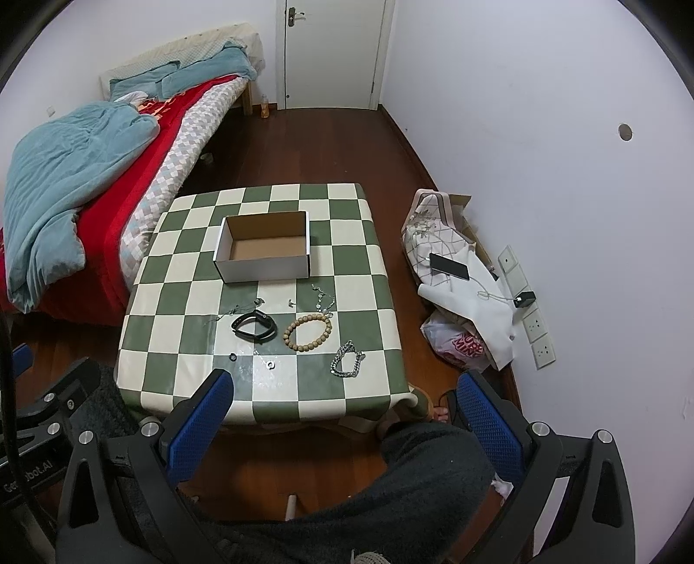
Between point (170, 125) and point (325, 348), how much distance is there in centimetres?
119.4

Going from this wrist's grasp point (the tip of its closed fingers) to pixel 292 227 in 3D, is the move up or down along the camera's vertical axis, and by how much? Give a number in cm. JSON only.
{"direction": "up", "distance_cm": 18.1}

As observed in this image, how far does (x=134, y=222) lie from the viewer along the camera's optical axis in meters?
0.549

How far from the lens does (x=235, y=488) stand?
24.61 inches

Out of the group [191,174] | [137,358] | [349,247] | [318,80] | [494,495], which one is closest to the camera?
[137,358]

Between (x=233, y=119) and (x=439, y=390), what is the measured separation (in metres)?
2.523

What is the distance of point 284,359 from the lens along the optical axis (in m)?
0.439

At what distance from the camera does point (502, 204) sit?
83.6cm

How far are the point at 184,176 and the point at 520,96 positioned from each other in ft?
4.040

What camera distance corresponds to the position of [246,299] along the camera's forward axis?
490 mm

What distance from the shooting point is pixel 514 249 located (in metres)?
0.808

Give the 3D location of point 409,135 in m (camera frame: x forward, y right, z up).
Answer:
(1.602, 0.453, 1.118)

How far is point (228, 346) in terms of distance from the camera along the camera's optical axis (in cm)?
43.8

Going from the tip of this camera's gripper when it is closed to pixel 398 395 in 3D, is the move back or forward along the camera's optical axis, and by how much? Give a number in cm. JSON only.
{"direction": "forward", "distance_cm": 29.4}

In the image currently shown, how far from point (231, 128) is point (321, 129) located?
0.762 metres

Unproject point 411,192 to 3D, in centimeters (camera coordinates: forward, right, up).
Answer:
(143.5, 38.3, 58.8)

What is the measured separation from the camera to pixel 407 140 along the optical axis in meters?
1.649

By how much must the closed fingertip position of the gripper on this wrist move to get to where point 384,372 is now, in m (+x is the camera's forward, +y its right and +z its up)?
(0.313, 0.066, -0.096)

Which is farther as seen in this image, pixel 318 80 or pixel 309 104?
pixel 309 104

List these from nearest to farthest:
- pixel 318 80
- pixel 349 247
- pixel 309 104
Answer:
1. pixel 349 247
2. pixel 318 80
3. pixel 309 104

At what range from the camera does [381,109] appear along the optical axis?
207.2 cm

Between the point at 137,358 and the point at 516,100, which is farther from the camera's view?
the point at 516,100

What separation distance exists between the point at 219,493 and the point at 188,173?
111.5 cm

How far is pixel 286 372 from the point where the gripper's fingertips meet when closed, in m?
0.327

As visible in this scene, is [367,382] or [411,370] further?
[411,370]

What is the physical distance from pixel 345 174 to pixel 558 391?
4.876ft

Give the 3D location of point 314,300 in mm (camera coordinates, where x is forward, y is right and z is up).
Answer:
(504, -58, -10)
